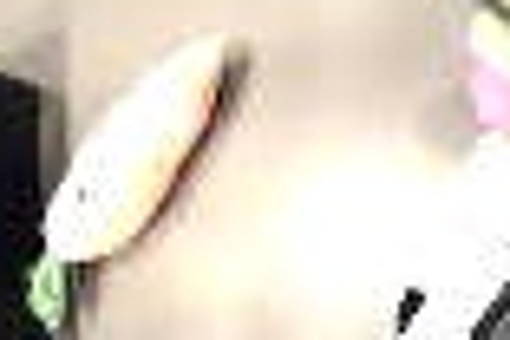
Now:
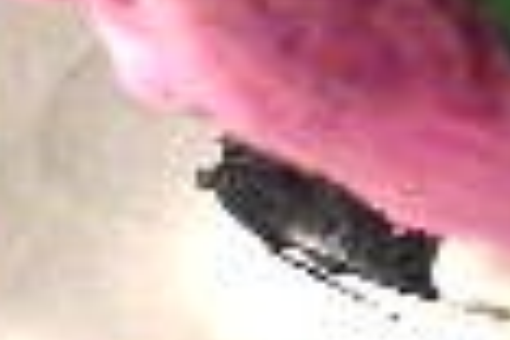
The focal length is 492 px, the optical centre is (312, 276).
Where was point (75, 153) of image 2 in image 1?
[462, 119]
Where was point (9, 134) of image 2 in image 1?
[419, 102]
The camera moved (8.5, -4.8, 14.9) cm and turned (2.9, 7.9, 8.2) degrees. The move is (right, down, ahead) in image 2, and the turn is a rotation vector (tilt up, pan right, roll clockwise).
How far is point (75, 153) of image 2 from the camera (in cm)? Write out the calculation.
Match in image 1: (462, 119)
Lens distortion: too large to triangulate
Depth ≈ 10.2 cm
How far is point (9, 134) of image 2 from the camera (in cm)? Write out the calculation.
Match in image 1: (419, 102)
Lens distortion: too large to triangulate
Depth ≈ 10.9 cm
